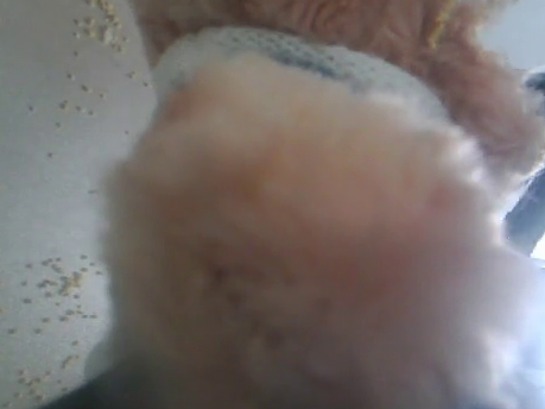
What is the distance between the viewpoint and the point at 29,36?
17.5 cm

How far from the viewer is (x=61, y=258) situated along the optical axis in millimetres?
204

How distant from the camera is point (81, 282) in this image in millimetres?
216

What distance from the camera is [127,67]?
220 millimetres

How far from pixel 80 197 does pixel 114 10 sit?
0.068m

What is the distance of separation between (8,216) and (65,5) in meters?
0.068

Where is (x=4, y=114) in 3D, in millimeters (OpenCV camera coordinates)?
(-77, -26, 172)

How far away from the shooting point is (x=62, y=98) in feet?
0.630

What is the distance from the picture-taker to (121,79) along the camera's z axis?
8.60 inches

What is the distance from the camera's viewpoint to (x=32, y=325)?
0.647 ft

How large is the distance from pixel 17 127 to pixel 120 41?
56 millimetres

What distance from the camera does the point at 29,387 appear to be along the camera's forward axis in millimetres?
201

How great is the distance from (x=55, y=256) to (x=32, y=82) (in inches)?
2.29

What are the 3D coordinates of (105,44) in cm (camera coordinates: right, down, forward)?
(-5.9, -5.7, 20.7)

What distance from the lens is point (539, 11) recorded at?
2.676 ft

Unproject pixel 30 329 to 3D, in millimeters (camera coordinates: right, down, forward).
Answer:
(-78, 40, 197)
